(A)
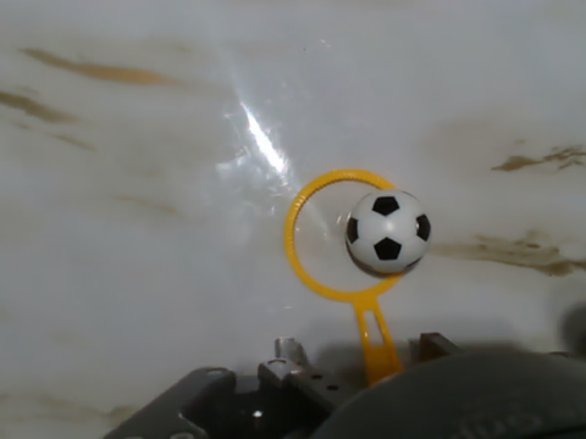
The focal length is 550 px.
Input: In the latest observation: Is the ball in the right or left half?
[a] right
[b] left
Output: a
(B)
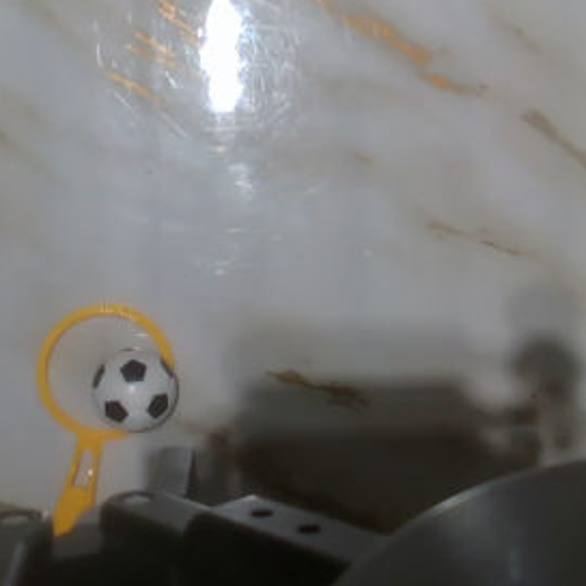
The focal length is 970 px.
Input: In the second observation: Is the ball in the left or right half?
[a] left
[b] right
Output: a
